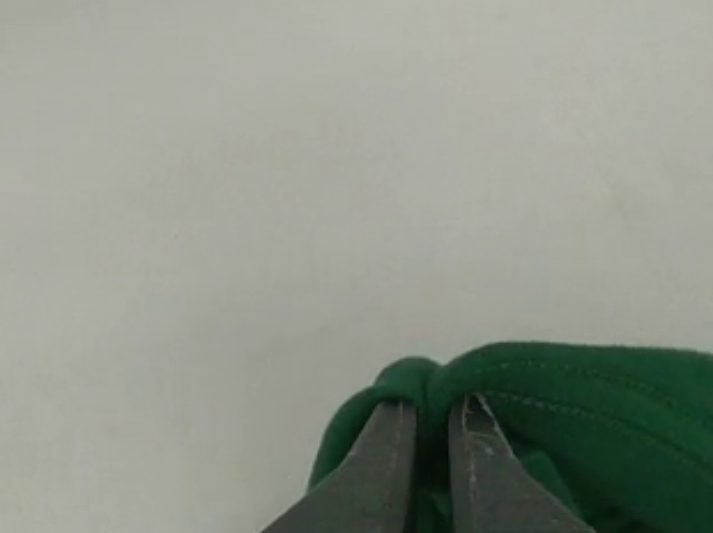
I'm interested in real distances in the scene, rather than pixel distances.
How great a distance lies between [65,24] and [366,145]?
0.18m

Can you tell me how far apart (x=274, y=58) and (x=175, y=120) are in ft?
0.20

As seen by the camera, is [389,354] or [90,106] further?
[90,106]

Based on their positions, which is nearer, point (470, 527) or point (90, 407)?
point (470, 527)

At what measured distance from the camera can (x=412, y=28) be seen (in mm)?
471

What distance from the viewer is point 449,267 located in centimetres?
42.0

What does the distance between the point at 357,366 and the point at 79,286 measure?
0.14 metres

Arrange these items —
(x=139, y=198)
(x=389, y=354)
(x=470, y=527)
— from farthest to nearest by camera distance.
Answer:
(x=139, y=198)
(x=389, y=354)
(x=470, y=527)

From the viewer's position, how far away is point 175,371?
42.2 cm

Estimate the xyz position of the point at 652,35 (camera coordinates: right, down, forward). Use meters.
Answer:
(0.150, -0.117, 0.449)

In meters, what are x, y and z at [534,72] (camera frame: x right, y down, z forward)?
(0.090, -0.097, 0.452)

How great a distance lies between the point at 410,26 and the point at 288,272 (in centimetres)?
14.6

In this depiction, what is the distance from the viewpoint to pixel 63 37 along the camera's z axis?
0.50m

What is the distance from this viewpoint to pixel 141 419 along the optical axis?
41.6 cm

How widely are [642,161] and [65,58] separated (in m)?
0.30

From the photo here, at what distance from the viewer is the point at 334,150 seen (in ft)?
1.48

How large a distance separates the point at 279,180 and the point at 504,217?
0.367 feet

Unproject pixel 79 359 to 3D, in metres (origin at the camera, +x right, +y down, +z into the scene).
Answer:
(-0.128, 0.044, 0.431)

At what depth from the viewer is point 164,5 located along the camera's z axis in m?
0.50

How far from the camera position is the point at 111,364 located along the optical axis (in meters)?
0.43

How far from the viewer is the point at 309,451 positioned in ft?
1.31

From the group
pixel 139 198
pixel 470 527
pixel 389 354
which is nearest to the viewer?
pixel 470 527
